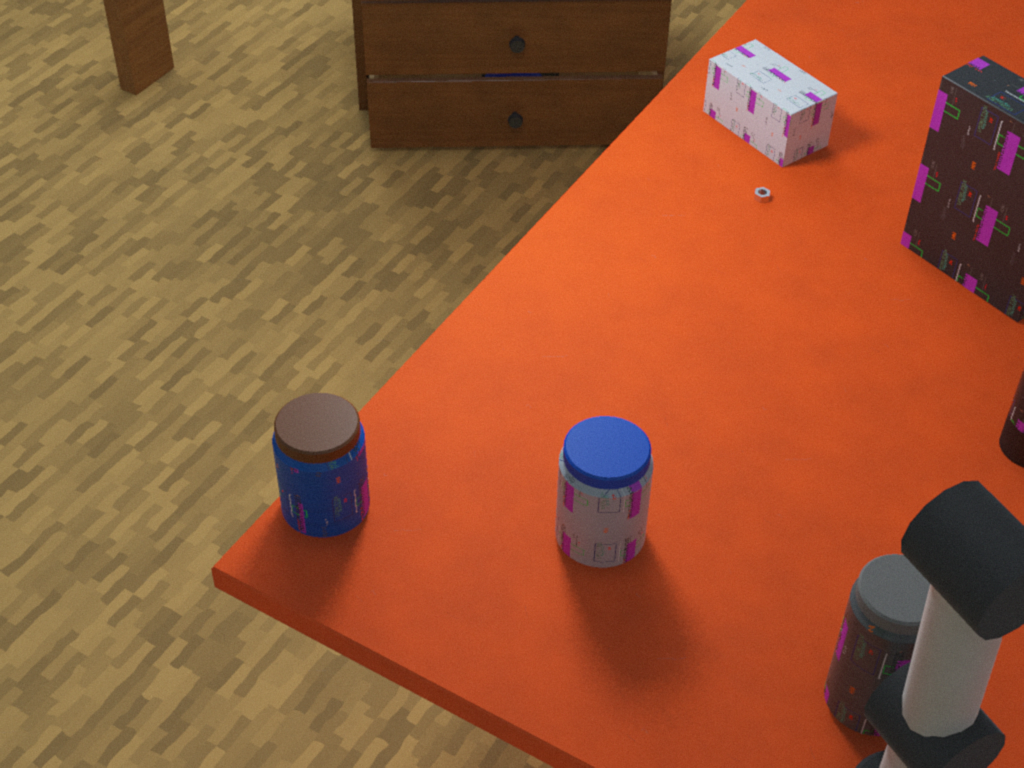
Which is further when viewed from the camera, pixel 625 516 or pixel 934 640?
pixel 625 516

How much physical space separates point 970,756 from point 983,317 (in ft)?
2.110

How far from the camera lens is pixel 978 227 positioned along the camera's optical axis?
155.3 cm

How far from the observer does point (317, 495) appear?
1.309m

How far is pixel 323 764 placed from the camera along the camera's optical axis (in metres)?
1.892

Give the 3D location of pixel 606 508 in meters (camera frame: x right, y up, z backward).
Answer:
(0.079, -0.103, -1.274)

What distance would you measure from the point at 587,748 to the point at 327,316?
1370 mm

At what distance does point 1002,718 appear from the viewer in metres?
1.233

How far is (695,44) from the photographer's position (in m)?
3.053

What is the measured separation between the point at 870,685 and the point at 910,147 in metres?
0.814

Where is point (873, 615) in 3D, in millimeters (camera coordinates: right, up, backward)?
(265, -170, -1126)

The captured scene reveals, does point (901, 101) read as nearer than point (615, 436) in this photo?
No

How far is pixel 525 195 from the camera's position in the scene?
2.701m

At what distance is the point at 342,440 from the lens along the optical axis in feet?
4.220

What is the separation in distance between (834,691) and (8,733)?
1.147m

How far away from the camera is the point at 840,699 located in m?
1.207

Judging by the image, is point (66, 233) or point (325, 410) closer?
point (325, 410)
